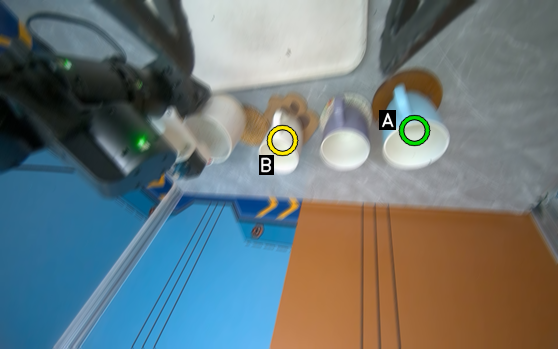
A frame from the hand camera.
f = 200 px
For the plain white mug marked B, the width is 7 centimetres.
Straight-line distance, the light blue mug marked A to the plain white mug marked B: 23 centimetres.
